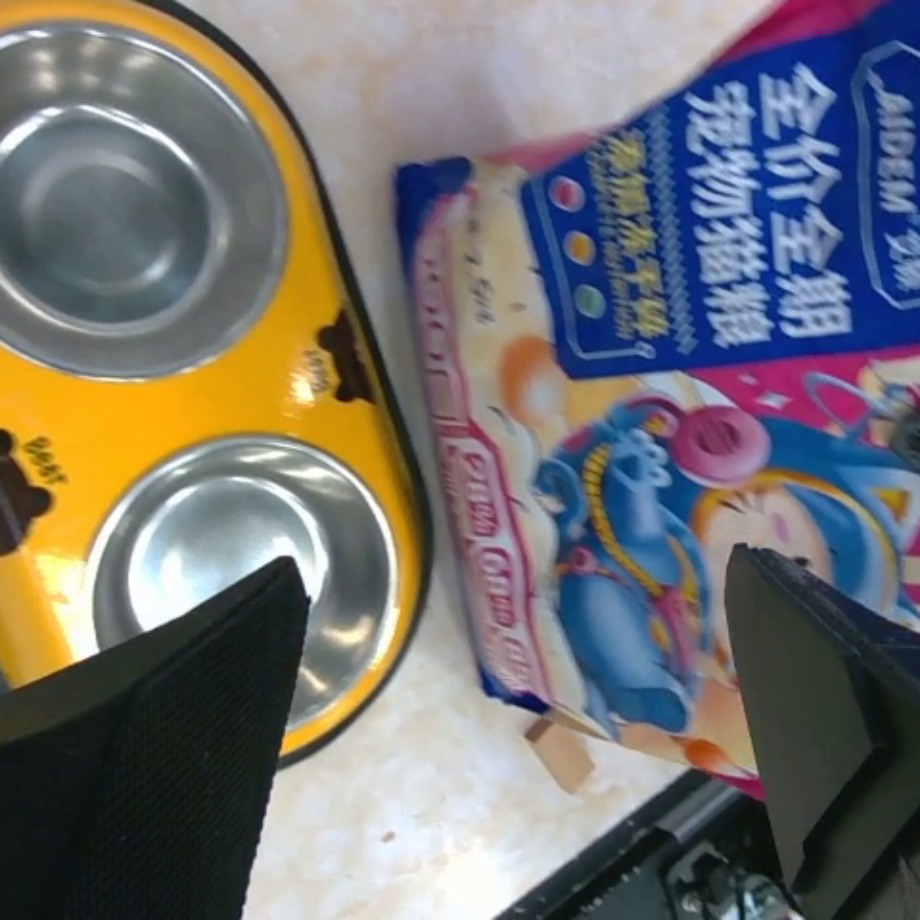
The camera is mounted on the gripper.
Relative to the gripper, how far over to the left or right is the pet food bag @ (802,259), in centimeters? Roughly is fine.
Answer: About 9 cm right.
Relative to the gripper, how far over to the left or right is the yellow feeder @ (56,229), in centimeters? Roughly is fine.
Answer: About 20 cm left.
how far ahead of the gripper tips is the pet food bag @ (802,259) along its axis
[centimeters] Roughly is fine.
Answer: 13 cm or so.
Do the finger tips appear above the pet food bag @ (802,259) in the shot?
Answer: No.
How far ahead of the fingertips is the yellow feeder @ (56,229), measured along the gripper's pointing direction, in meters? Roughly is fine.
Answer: Roughly 0.22 m ahead of the tips.
